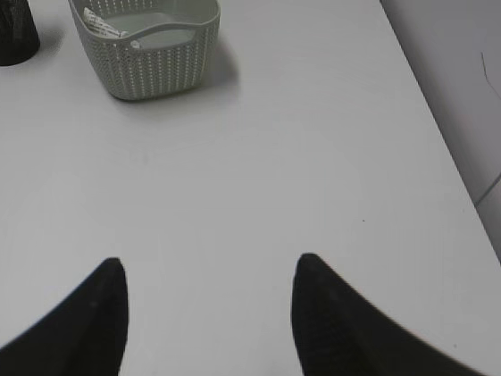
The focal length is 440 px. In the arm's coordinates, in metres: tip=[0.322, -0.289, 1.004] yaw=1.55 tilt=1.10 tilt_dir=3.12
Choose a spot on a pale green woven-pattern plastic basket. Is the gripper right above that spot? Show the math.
Pale green woven-pattern plastic basket: at (148, 40)
Going straight down, the gripper lands: below the picture
Gap right in the picture ≈ -0.059 m
Gap up in the picture ≈ 0.360 m
Picture right, in the arm's axes = (cos(yaw), sin(yaw)) = (cos(1.55), sin(1.55)) = (0.021, 1.000)
Picture up, in the arm's axes = (-sin(yaw), cos(yaw)) = (-1.000, 0.021)
Move = gap right · picture right + gap up · picture up = -0.059 · (0.021, 1.000) + 0.360 · (-1.000, 0.021) = (-0.361, -0.051) m
New position = tip + move = (0.322, -0.289) + (-0.361, -0.051) = (-0.039, -0.340) m
Distance to move = √((-0.361)² + (-0.051)²) = 0.365 m
Lined up (within 0.02 m)? 0.365 ≥ 0.02, so no
